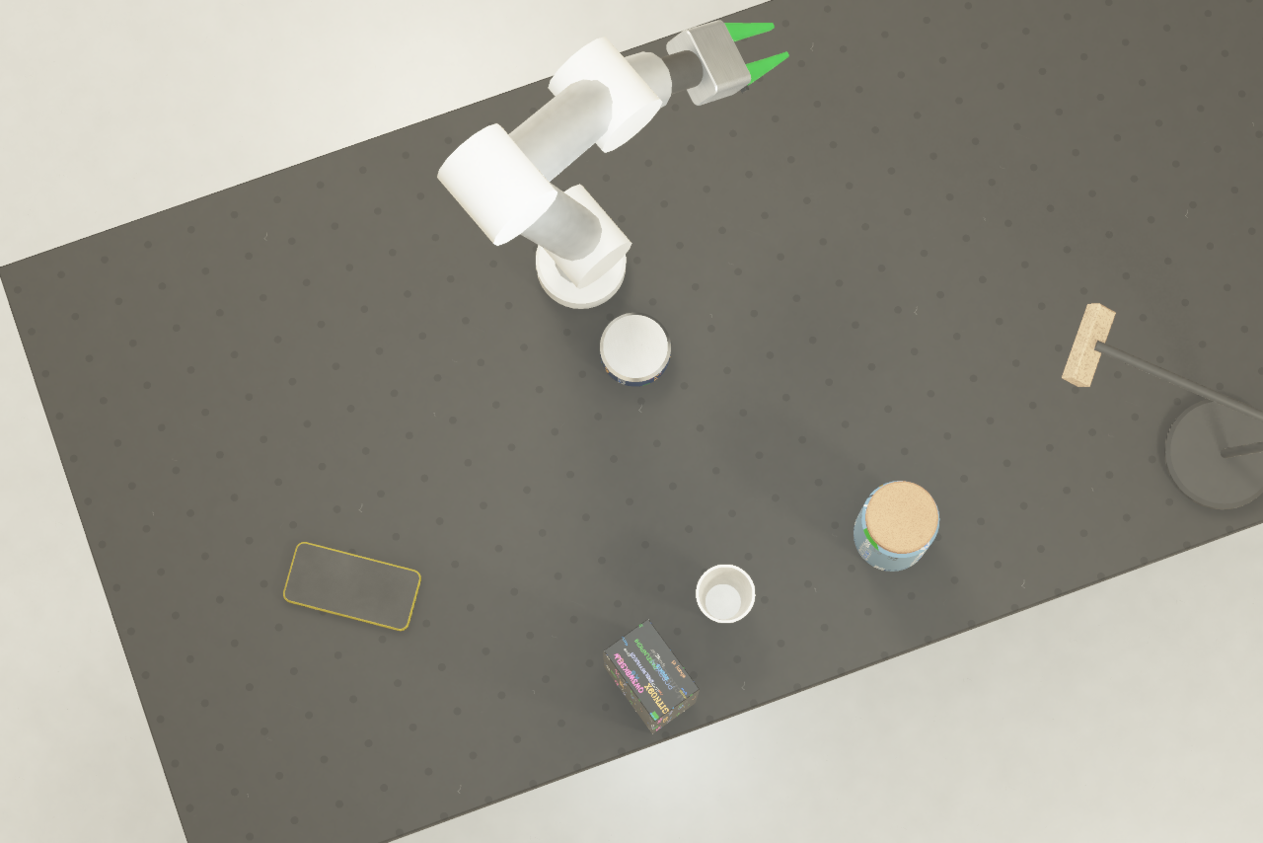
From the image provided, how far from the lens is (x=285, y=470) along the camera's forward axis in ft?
11.068

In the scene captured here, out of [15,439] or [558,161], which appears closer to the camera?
[558,161]

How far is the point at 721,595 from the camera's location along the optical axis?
10.973 ft

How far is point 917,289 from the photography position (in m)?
3.422

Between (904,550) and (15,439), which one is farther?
(15,439)

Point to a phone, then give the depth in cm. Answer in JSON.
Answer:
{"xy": [352, 586], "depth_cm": 333.9}

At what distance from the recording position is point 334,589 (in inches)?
131.42

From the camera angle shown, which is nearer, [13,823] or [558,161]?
[558,161]

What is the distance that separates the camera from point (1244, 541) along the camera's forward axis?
415.7 centimetres

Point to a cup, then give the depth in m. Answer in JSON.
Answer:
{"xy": [725, 593], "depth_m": 3.345}

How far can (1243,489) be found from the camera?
336.0cm

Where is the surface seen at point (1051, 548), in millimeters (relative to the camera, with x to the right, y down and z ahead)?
(499, 151, 3362)

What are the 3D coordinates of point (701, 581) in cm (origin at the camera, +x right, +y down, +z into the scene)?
(8.0, 18.6, 327.5)

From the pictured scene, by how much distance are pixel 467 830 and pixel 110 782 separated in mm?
520

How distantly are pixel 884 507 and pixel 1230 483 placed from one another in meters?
0.443

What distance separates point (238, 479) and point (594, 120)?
0.729 m

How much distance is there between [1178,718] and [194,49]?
1772mm

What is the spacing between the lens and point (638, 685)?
10.372 ft

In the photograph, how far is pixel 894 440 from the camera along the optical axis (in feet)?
11.109
